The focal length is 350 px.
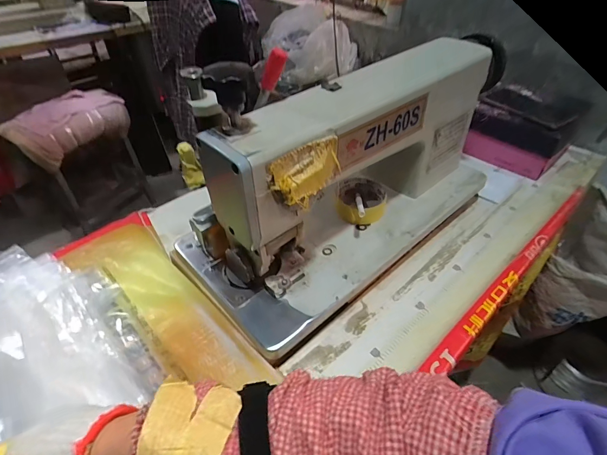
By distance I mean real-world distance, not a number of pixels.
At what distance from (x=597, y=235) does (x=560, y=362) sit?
0.540m

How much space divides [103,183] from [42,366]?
1.670 m

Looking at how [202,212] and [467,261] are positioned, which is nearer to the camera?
[202,212]

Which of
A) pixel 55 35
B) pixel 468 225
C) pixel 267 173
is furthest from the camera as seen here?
pixel 55 35

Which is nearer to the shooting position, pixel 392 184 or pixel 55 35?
pixel 392 184

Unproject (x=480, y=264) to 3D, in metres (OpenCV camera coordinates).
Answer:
(0.279, 0.058, 0.555)

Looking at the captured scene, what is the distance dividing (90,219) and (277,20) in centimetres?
134.7

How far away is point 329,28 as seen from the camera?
1389 millimetres

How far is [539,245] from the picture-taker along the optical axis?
1.943 ft

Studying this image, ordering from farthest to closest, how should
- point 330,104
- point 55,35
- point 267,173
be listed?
point 55,35 > point 330,104 > point 267,173

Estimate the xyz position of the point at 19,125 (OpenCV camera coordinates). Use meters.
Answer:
(-1.027, -0.368, 1.276)

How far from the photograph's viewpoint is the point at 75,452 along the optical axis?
23.2 cm

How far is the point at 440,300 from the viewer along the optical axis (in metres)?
0.503

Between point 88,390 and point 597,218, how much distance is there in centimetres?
109.7

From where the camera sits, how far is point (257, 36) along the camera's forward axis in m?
1.697

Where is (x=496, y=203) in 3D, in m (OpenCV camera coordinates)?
(0.368, -0.045, 0.672)

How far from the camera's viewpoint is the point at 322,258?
0.497 meters

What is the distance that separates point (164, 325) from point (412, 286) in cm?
34.6

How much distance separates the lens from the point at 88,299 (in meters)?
0.450

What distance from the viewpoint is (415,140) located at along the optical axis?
509mm

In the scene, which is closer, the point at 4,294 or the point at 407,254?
the point at 4,294

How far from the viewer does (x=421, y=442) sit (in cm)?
20.9

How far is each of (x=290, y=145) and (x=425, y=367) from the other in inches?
12.41
